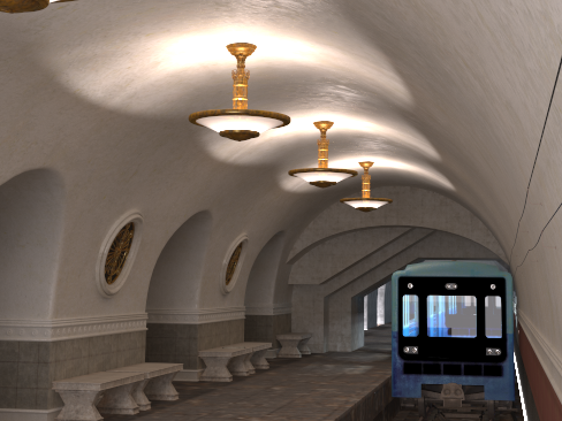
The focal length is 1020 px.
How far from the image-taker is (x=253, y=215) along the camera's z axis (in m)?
19.5

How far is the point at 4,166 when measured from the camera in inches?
395

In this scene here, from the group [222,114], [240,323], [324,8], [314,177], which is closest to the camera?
[324,8]

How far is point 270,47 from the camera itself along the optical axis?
10103 millimetres

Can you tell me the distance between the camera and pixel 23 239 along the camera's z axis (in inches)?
481

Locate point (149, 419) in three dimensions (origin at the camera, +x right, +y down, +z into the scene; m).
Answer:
(-1.62, 2.57, 12.91)

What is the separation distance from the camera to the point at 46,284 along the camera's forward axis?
1228 cm

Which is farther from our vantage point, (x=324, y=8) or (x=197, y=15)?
(x=197, y=15)

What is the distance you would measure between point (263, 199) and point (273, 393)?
172 inches

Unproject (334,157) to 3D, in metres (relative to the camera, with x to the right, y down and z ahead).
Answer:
(0.97, -0.97, 18.43)

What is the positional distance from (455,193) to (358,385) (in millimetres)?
5209

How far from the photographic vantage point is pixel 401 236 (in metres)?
25.4

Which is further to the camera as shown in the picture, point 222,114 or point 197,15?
point 222,114

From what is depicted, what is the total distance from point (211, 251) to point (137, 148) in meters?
5.95

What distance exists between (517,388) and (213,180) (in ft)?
49.9

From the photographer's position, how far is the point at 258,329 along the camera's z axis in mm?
23963

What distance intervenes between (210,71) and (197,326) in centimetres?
790

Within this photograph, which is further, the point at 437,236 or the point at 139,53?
the point at 437,236

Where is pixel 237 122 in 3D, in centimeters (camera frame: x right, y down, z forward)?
(-41, -84, 972)

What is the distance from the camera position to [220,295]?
19.4 m

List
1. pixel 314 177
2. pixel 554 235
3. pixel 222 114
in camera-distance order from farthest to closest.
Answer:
pixel 314 177 > pixel 222 114 > pixel 554 235

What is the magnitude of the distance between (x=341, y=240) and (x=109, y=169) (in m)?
13.4

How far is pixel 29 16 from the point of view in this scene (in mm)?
8045
